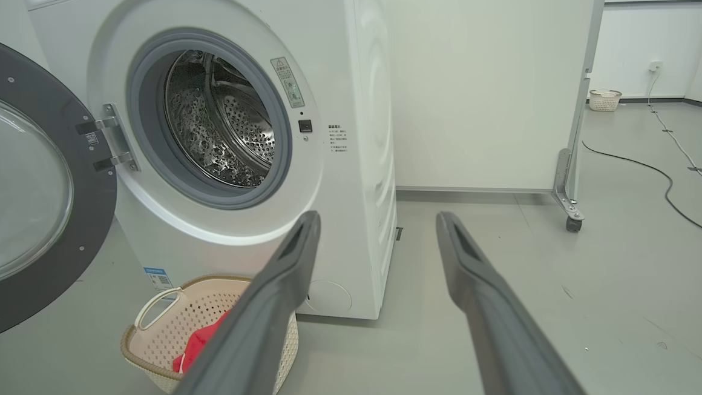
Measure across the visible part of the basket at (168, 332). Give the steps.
Actual size: about 22.9 cm
Opposite edges: (142, 370), (210, 275)
Size in the image = sqrt((210 - 142)^2 + (370 - 275)^2) = 117 px
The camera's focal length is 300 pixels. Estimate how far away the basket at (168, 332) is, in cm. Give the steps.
Depth = focal length * actual size / size in the image = 300 * 22.9 / 117 = 58.7 cm
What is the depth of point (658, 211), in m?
1.02
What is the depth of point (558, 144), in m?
1.00
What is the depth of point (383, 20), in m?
0.70
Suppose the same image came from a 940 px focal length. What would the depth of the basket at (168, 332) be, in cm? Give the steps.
Depth = focal length * actual size / size in the image = 940 * 22.9 / 117 = 184.0 cm
